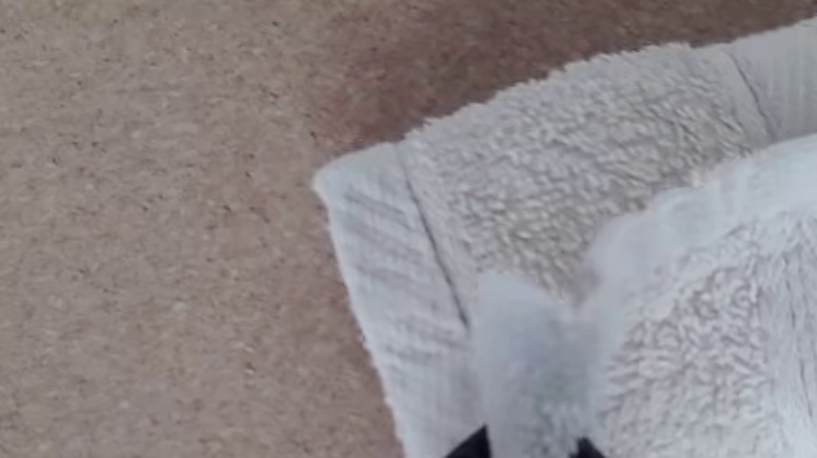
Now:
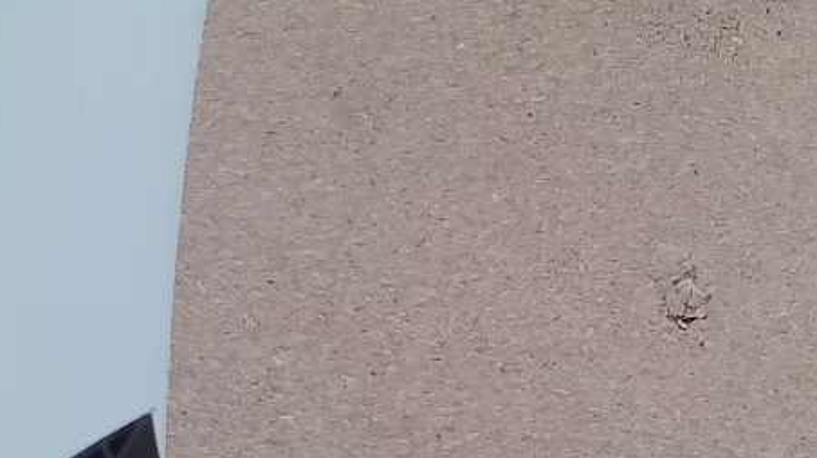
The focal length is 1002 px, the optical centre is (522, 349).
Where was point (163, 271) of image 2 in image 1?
out of view
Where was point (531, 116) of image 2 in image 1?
out of view
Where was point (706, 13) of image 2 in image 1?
out of view
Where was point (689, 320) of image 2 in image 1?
out of view
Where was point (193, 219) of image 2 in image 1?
out of view
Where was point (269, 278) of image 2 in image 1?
out of view
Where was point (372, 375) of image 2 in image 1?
out of view
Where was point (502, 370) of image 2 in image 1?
out of view
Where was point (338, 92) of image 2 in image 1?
out of view
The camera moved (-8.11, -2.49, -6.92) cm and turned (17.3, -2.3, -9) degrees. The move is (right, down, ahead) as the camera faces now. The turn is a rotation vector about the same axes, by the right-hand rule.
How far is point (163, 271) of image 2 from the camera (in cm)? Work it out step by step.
Same point in image 1: out of view, so can't triangulate
Estimated depth ~ 22.4 cm
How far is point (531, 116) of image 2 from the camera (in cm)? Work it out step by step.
Same point in image 1: out of view, so can't triangulate
Estimated depth ~ 23.4 cm
